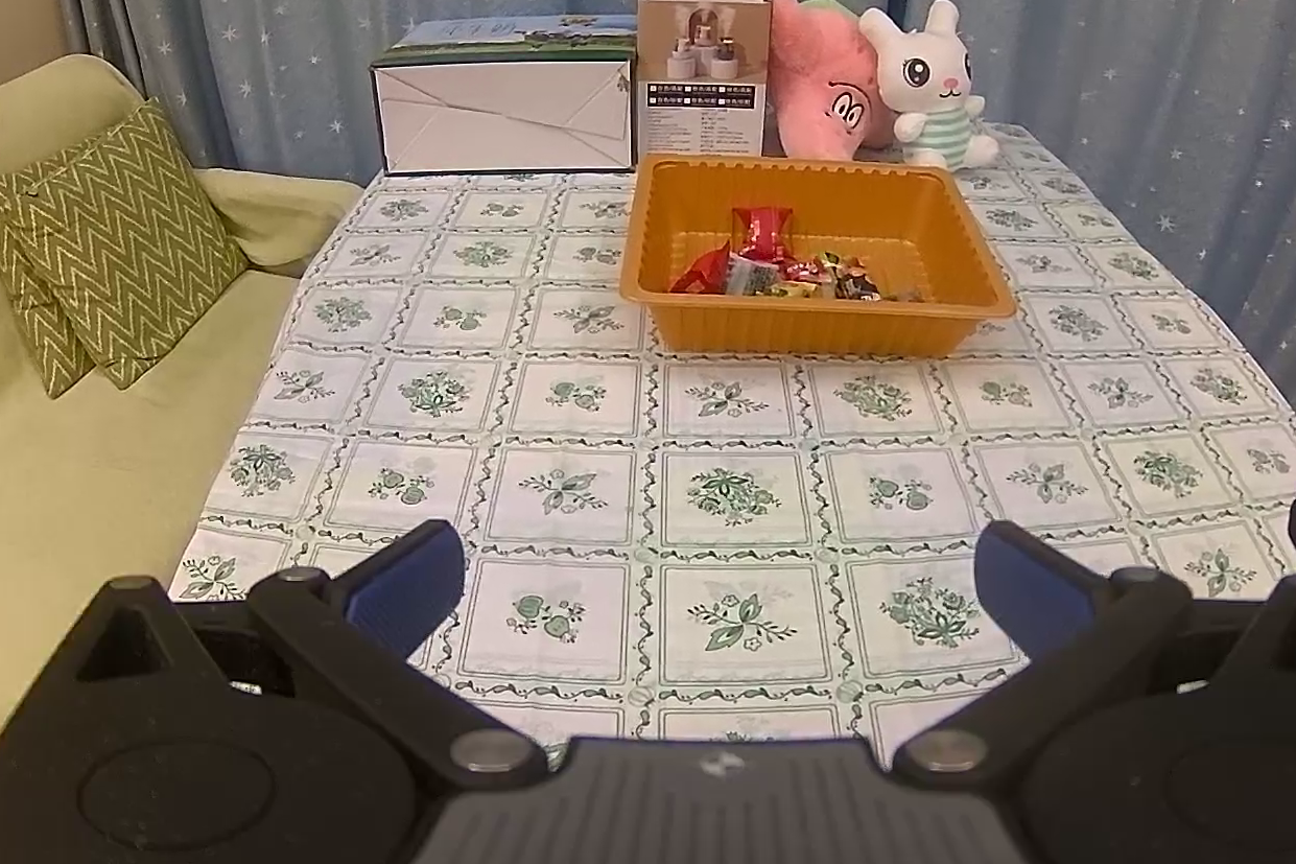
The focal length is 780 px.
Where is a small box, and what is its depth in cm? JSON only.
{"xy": [704, 33], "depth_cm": 72.6}
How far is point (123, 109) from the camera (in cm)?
103.4
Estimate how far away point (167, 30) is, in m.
1.10
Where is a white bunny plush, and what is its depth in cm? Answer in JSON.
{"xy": [925, 71], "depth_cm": 73.7}
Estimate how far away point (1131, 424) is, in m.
0.51
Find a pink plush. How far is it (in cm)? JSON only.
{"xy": [821, 76], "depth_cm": 77.5}
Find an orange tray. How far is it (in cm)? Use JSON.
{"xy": [901, 217], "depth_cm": 67.2}
